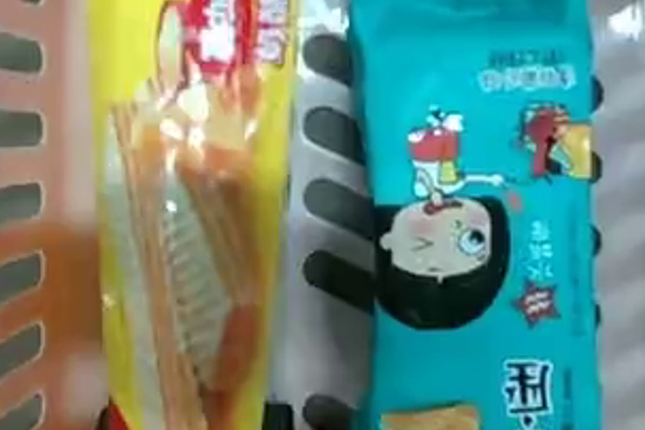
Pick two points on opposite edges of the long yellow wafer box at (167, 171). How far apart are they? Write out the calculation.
Physical span ~ 2.6 cm
Opposite edges: (98, 171), (286, 171)
Apparent span = 286 - 98 = 188 px
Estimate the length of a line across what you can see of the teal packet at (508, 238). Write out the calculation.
Physical span ~ 4.4 cm
Opposite edges: (375, 238), (592, 238)
Apparent span = 592 - 375 = 217 px
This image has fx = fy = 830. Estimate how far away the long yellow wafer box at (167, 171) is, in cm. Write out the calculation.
Depth = focal length * physical span / apparent span = 830 * 2.6 / 188 = 11.5 cm
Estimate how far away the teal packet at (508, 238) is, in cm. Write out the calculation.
Depth = focal length * physical span / apparent span = 830 * 4.4 / 217 = 16.8 cm
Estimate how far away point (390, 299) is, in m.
0.171
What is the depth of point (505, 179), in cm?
16.9
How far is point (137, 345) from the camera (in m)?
0.112
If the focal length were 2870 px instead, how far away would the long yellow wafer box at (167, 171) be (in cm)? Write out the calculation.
Depth = focal length * physical span / apparent span = 2870 * 2.6 / 188 = 39.7 cm
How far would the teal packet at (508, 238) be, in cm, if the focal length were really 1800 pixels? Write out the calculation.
Depth = focal length * physical span / apparent span = 1800 * 4.4 / 217 = 36.5 cm
